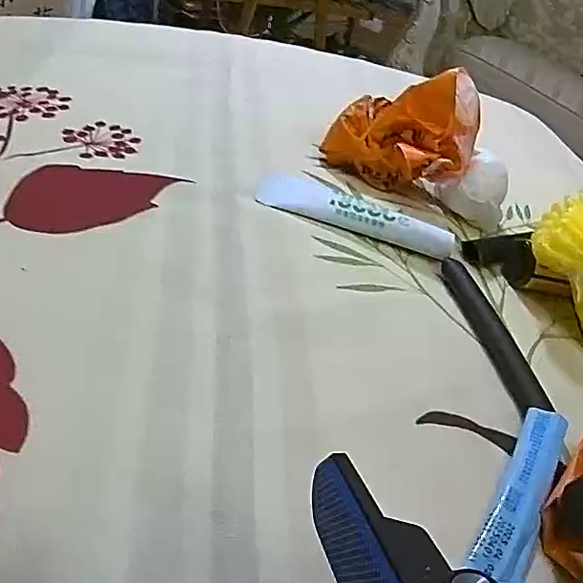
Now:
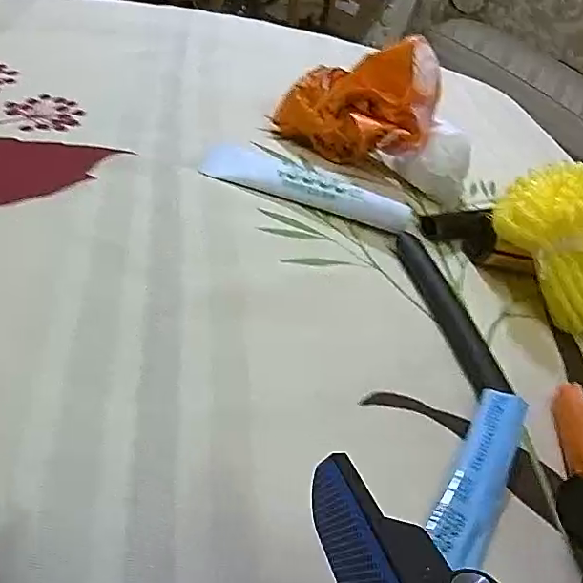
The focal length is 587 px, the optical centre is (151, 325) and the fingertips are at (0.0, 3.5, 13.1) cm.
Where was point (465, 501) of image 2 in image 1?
[513, 512]
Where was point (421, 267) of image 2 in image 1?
[465, 292]
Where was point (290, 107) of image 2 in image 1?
[338, 136]
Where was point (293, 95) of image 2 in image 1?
[340, 124]
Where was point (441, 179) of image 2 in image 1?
[481, 206]
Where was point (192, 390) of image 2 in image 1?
[263, 410]
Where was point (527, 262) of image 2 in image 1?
[564, 286]
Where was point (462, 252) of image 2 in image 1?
[502, 276]
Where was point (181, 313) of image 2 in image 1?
[249, 337]
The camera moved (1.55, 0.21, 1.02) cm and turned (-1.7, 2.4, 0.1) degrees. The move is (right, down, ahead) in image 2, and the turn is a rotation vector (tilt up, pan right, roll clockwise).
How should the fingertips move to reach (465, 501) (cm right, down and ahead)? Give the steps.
Match in image 1: (513, 512)
Lens distortion: too large to triangulate
Depth by eye ≈ 14.5 cm
Right of the camera ≈ 9.0 cm
Down from the camera ≈ 5.0 cm
Offset = (right, down, depth) - fingertips = (9.0, 5.0, 14.5) - (0.0, 3.5, 13.1) = (9.0, 1.5, 1.4) cm
Between the fingers? no
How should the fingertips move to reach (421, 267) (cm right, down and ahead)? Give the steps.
Match in image 1: (465, 292)
Lens distortion: too large to triangulate
Depth by eye ≈ 22.1 cm
Right of the camera ≈ 11.0 cm
Down from the camera ≈ -2.4 cm
Offset = (right, down, depth) - fingertips = (11.0, -2.4, 22.1) - (0.0, 3.5, 13.1) = (11.0, -5.9, 9.0) cm
Between the fingers? no
